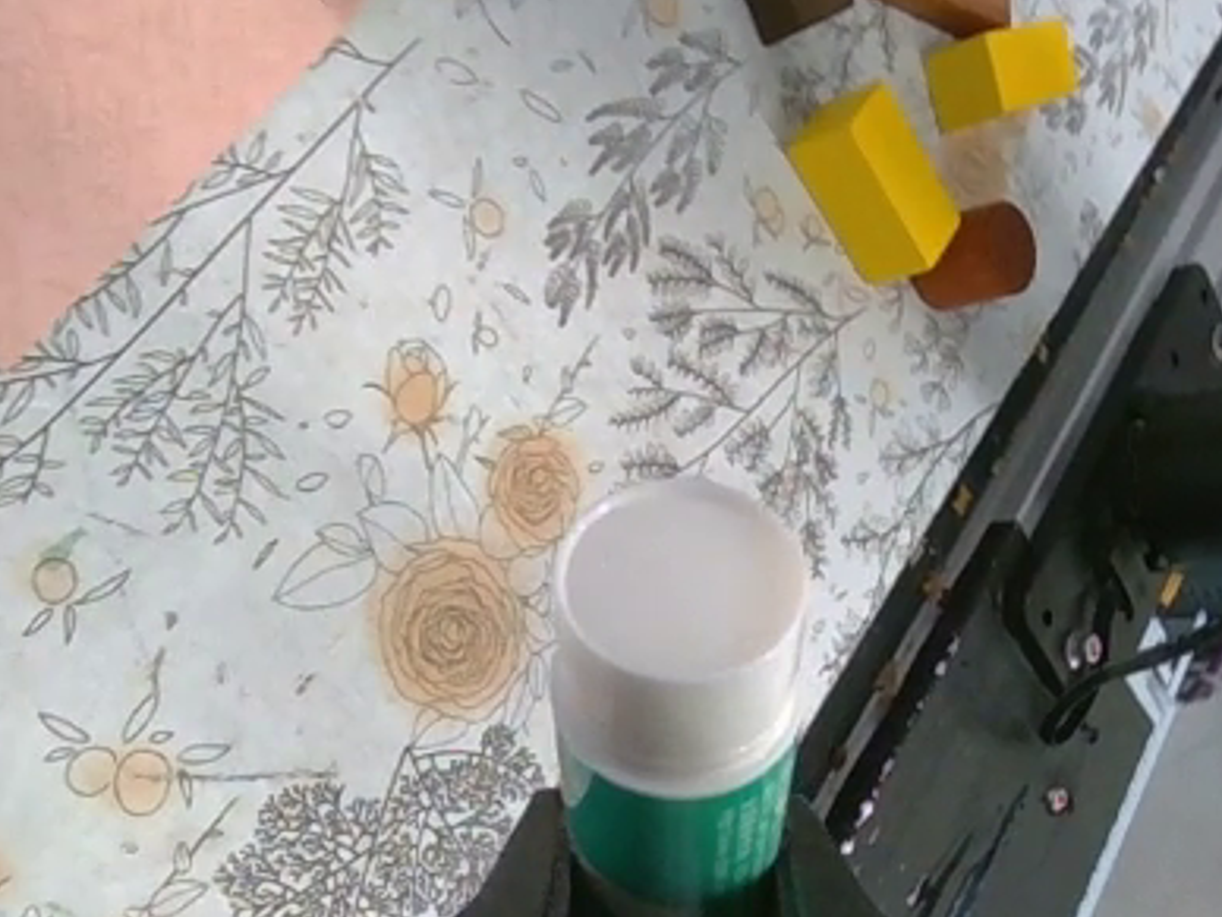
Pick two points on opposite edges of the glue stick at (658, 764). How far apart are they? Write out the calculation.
Actual size ≈ 1.7 cm
Edges: (562, 762), (788, 769)
Size in pixels = sqrt((788 - 562)^2 + (769 - 762)^2) = 226 px
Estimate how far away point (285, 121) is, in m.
0.28
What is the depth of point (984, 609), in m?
0.45
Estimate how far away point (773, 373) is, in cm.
39.0
